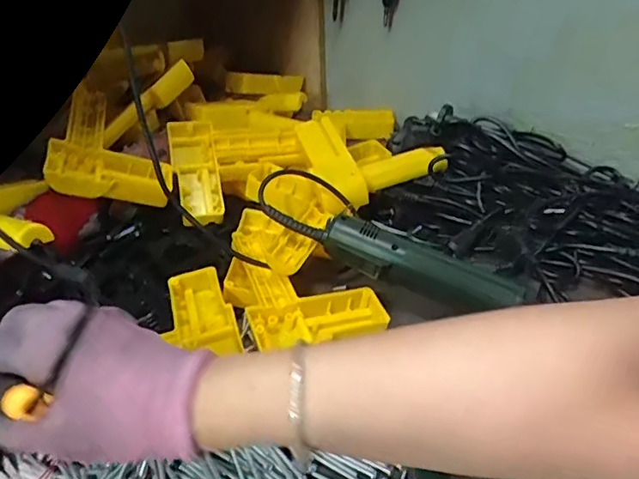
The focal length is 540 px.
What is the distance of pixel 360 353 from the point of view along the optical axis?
0.885 feet

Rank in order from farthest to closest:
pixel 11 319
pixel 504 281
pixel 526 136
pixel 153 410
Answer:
pixel 526 136, pixel 504 281, pixel 11 319, pixel 153 410

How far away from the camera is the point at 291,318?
455 millimetres

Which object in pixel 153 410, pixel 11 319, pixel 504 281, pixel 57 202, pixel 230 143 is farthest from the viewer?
pixel 230 143

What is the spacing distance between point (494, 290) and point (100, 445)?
12.89 inches

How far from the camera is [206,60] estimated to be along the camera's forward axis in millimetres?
807

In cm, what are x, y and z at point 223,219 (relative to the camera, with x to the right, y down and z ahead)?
(-10.2, -2.2, 57.3)

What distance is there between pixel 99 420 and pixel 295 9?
647 millimetres

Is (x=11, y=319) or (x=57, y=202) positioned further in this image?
(x=57, y=202)

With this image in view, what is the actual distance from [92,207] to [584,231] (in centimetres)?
49.6

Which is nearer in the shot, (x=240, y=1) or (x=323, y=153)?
(x=323, y=153)

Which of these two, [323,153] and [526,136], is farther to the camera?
[526,136]

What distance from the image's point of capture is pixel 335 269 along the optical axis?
52.1 centimetres

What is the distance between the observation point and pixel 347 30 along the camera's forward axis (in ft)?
2.531

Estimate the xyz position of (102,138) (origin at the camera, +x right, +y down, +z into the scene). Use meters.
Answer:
(-0.221, -0.103, 0.546)

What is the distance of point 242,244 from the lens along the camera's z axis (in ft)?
1.677

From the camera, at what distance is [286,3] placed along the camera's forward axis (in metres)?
0.751

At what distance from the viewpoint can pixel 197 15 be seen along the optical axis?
2.521ft

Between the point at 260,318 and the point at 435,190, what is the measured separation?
0.824ft

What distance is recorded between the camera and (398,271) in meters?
0.474

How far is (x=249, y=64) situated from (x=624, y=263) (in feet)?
1.905

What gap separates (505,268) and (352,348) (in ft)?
0.948

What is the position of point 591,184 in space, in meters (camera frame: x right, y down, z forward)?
(0.287, -0.058, 0.566)
